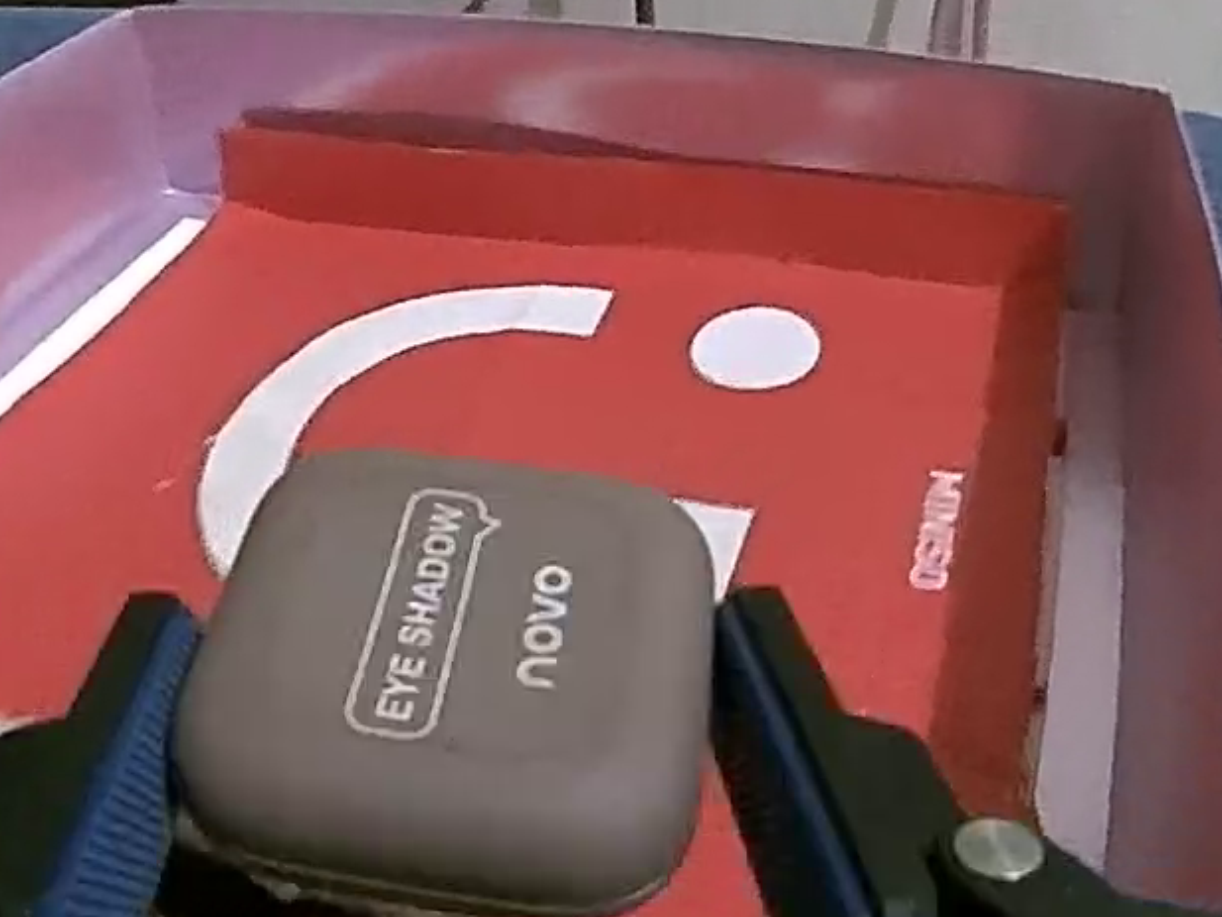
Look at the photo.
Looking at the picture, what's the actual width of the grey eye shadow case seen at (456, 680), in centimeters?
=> 4.6 centimeters.
